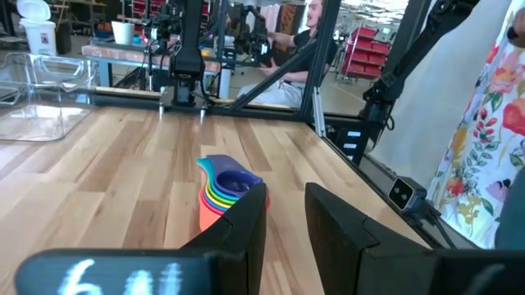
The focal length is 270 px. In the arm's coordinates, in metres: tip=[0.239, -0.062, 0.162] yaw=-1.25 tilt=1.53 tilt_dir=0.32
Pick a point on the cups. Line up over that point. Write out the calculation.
Cups: pixel (228, 191)
Spot straight below the gripper: below the picture
Offset right in the picture ≈ -0.035 m
Offset up in the picture ≈ 0.163 m
Picture right, in the arm's axes = (cos(yaw), sin(yaw)) = (cos(-1.25), sin(-1.25)) = (0.315, -0.949)
Picture up, in the arm's axes = (-sin(yaw), cos(yaw)) = (0.949, 0.315)
Move = offset right × picture right + offset up × picture up = -0.035 × (0.315, -0.949) + 0.163 × (0.949, 0.315) = (0.144, 0.085) m
Target = tip + move = (0.239, -0.062) + (0.144, 0.085) = (0.383, 0.023) m
Distance to move = √(0.144² + 0.085²) = 0.167 m
Lined up before moving (within 0.02 m)? 0.167 ≥ 0.02, so no
